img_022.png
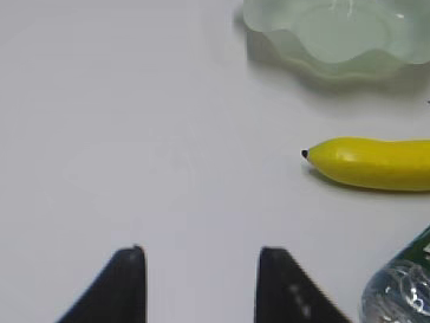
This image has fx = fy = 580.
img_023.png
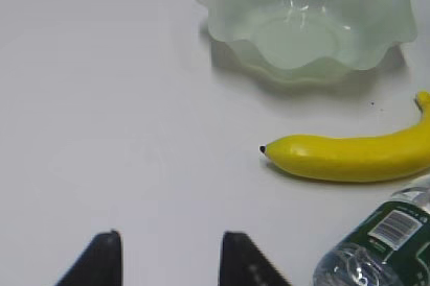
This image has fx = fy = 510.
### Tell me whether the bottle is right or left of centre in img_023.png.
Right.

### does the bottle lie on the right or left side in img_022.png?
Right.

